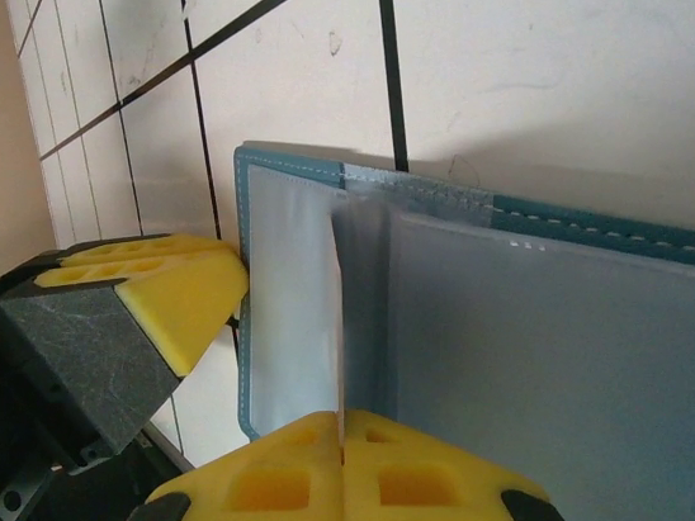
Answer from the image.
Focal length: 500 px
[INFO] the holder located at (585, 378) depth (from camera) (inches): 3
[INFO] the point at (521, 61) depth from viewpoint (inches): 3
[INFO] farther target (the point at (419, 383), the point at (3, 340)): point at (3, 340)
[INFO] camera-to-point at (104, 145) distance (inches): 11
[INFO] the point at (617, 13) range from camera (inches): 3
